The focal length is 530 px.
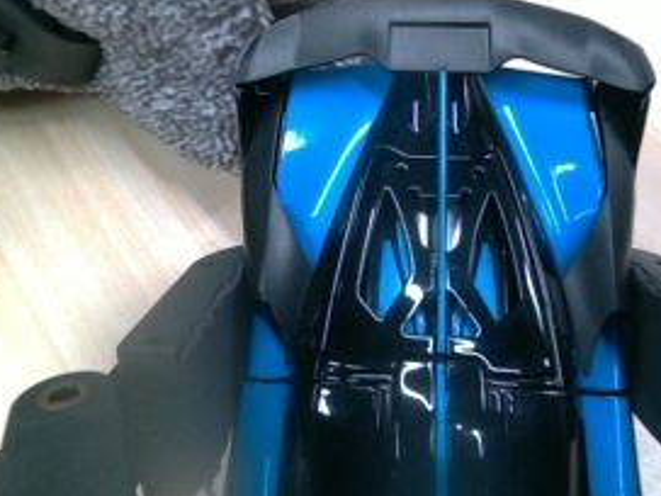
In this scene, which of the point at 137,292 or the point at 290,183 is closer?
the point at 290,183

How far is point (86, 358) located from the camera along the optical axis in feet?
0.434

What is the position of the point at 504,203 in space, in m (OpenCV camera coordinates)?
(0.026, -0.007, 0.075)

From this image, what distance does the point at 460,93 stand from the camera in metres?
0.078

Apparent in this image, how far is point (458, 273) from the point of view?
0.075 meters

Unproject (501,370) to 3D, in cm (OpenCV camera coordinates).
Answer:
(2.4, 1.7, 7.2)

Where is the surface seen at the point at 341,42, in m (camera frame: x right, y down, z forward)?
(0.002, -0.031, 0.080)

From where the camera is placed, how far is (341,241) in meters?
0.079

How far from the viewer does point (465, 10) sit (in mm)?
77

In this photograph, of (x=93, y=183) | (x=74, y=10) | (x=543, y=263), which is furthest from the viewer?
(x=93, y=183)

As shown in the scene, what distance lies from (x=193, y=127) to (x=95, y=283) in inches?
1.91

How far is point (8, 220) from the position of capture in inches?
6.03

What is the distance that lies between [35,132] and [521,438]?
0.160m

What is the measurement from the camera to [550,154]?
2.96 inches

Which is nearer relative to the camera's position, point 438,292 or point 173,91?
point 438,292

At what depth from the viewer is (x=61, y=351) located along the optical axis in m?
0.134

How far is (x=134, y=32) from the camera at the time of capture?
0.385 feet

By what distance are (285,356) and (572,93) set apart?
2.28 inches

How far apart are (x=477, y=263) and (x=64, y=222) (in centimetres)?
12.0

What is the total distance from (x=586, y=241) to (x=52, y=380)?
7.2 centimetres

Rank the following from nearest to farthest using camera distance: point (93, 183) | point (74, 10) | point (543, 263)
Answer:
point (543, 263)
point (74, 10)
point (93, 183)

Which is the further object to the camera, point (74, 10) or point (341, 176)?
point (74, 10)

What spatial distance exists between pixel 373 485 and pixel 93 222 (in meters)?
0.110
